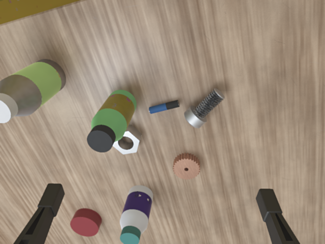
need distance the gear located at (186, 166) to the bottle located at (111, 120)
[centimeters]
It comes to 15.9 centimeters.
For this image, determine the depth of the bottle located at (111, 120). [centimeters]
30.2 centimeters or so.
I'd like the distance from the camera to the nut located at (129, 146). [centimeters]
Somewhere near 40.4 centimeters.
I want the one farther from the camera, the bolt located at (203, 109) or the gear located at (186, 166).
the gear
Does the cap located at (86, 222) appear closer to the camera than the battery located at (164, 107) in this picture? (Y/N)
N.
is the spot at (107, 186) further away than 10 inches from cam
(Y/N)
Y.
